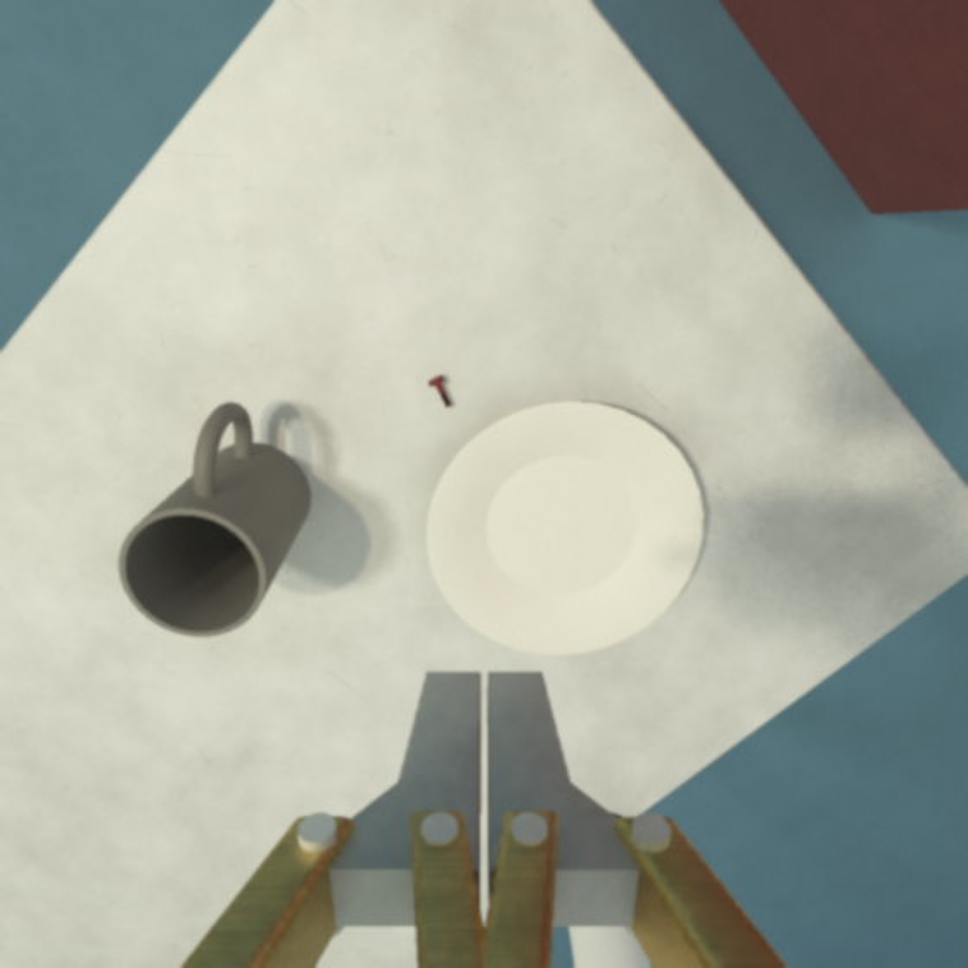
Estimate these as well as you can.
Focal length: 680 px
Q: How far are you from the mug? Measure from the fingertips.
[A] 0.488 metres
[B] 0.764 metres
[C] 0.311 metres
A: [C]
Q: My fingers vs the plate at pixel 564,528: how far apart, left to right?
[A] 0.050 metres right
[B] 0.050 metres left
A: [A]
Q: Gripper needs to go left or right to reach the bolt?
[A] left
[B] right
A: [A]
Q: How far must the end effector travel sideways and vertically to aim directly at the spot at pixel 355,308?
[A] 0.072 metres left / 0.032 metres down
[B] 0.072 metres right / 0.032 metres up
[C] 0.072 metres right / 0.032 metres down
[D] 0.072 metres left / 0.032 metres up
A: [D]
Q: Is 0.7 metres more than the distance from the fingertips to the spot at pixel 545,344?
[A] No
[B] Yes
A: [B]
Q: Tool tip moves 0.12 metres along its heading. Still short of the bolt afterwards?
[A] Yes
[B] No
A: [A]
